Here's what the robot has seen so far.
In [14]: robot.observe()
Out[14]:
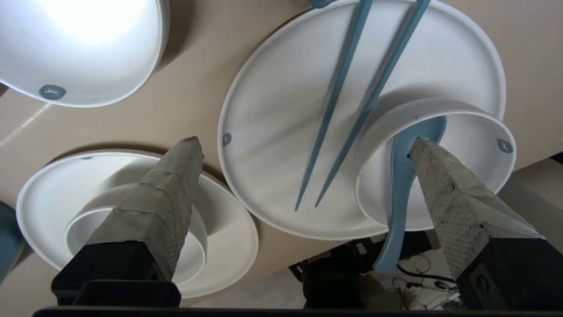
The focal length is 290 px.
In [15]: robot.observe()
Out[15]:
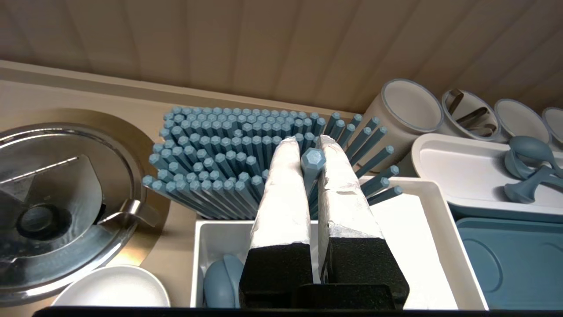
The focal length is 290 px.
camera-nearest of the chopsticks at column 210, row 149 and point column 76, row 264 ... the chopsticks at column 210, row 149
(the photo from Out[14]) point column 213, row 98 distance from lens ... 9 inches
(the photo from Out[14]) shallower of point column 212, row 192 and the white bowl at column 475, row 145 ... the white bowl at column 475, row 145
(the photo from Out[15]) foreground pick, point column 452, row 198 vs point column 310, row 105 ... point column 452, row 198
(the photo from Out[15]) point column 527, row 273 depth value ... 16 inches
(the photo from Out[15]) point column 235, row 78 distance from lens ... 19 inches
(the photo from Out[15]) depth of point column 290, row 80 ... 19 inches
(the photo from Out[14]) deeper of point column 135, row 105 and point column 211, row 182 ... point column 211, row 182
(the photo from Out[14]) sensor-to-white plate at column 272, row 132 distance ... 10 inches
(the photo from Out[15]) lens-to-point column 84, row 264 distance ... 13 inches
